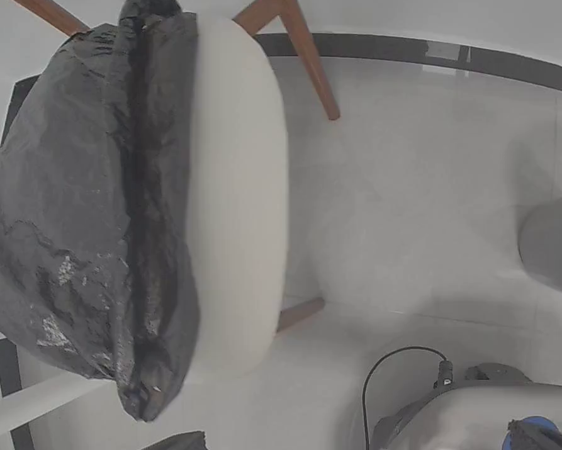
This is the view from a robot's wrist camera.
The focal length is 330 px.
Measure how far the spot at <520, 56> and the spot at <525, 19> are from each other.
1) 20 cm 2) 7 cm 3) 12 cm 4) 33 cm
3
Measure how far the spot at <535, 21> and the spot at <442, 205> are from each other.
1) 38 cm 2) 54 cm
1
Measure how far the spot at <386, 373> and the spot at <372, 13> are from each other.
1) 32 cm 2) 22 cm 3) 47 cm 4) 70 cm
4
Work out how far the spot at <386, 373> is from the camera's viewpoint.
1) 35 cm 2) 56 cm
2
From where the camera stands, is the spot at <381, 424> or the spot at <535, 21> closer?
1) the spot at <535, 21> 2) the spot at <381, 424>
1
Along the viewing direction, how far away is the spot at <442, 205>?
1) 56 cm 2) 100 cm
1
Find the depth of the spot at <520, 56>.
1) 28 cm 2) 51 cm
2
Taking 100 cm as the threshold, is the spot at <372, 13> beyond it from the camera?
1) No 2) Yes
1
